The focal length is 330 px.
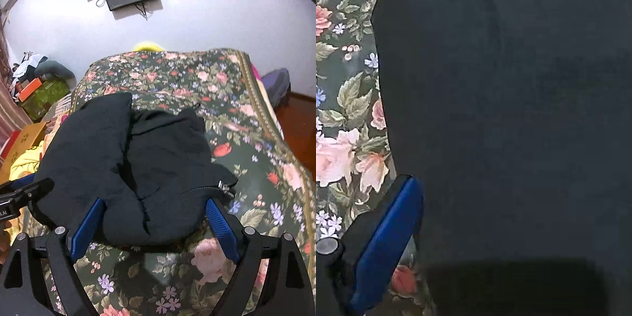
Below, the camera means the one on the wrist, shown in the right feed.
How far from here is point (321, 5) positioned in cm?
31.1

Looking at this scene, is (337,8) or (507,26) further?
(337,8)

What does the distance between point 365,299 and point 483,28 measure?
0.405 ft

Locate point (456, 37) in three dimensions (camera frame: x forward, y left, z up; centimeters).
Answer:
(14.5, 0.9, 5.5)

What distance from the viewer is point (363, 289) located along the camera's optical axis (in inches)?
2.94

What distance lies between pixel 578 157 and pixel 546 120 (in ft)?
0.07

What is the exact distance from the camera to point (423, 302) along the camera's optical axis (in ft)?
0.55

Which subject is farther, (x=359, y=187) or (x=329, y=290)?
(x=359, y=187)

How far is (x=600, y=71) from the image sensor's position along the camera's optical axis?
0.13 m

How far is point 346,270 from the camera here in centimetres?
7.5

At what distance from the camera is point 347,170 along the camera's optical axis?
9.63 inches

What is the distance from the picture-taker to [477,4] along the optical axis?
0.497ft

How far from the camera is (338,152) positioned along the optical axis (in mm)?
257

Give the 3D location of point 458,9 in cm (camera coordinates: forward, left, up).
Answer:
(15.1, 1.0, 7.3)

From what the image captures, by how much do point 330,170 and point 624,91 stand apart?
222mm

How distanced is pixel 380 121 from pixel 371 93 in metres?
0.03

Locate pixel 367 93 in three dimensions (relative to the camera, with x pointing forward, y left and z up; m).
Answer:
(0.282, 0.098, 0.054)

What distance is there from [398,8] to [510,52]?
0.250 ft

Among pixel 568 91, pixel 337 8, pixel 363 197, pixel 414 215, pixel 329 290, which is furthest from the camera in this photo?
pixel 337 8

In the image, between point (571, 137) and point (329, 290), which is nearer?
point (329, 290)

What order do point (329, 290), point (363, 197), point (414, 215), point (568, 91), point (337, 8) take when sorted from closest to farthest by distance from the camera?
point (329, 290) < point (414, 215) < point (568, 91) < point (363, 197) < point (337, 8)

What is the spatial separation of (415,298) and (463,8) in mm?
156

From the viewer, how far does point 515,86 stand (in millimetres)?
132
